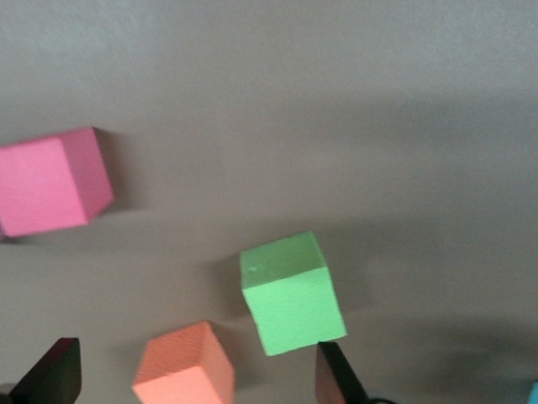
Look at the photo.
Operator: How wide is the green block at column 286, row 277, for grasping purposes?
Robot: 6.0 cm.
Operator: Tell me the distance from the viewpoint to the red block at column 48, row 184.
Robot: 26.0 cm.
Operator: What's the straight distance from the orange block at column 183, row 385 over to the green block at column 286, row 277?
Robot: 12.3 cm.
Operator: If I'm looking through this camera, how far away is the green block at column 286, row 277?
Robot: 27.5 cm.
